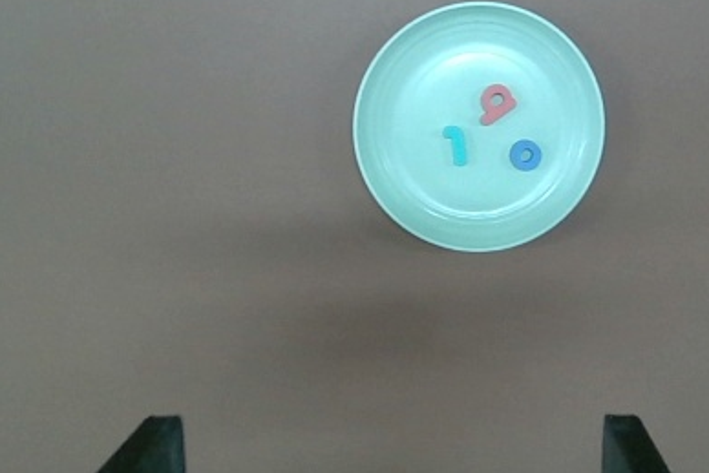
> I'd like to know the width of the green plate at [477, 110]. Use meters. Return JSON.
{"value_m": 0.197}
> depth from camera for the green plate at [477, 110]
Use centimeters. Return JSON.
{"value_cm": 57.3}
